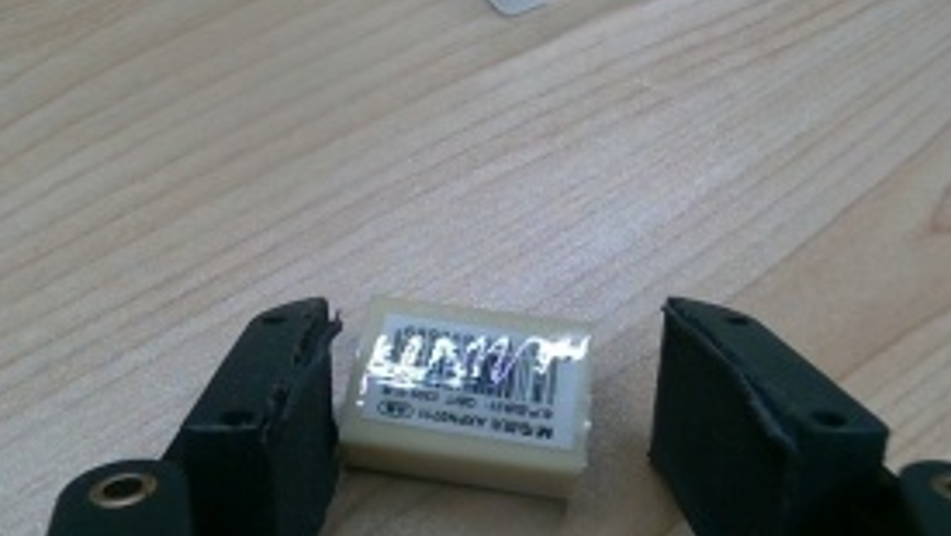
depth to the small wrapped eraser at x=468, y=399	0.101 metres
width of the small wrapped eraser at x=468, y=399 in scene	0.032 metres
